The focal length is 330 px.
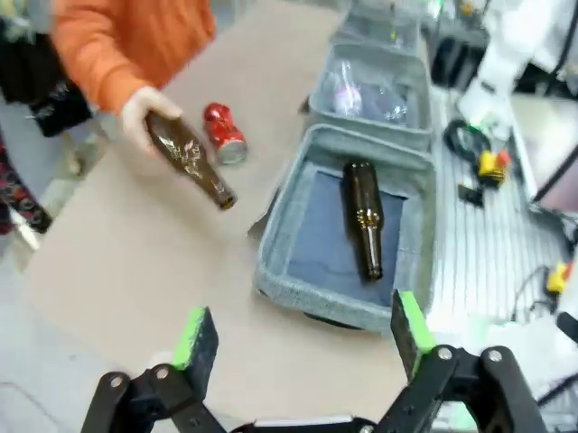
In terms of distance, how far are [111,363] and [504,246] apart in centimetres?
83.6

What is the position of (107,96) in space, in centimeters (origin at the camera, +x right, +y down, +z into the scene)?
(-27.9, -19.3, 42.6)

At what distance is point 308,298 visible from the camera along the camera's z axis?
367 millimetres

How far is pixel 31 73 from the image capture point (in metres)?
0.983

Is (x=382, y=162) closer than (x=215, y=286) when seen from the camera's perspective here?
No

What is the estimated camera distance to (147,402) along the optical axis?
0.285ft

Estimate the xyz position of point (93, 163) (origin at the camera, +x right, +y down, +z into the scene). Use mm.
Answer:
(-1126, -333, 1637)

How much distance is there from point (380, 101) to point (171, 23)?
0.603 meters

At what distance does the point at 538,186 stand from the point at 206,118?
87.9 centimetres

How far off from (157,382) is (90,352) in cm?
36.4

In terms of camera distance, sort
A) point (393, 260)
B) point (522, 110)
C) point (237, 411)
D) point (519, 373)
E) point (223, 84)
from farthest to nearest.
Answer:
1. point (522, 110)
2. point (223, 84)
3. point (393, 260)
4. point (237, 411)
5. point (519, 373)

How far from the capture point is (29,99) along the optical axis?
1.082m

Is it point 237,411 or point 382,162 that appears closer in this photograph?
point 237,411

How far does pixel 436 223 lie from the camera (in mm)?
430

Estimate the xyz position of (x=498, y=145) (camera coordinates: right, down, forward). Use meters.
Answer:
(0.669, -0.241, 0.873)

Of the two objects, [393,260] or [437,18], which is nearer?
[393,260]

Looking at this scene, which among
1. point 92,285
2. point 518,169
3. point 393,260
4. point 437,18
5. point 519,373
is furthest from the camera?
point 437,18

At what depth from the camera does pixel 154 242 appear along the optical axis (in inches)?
17.87

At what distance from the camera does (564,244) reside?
27.77 inches

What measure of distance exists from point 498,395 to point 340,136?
486 mm

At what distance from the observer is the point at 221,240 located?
469 mm

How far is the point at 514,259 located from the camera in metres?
0.665

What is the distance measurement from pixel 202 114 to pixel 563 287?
0.888 m
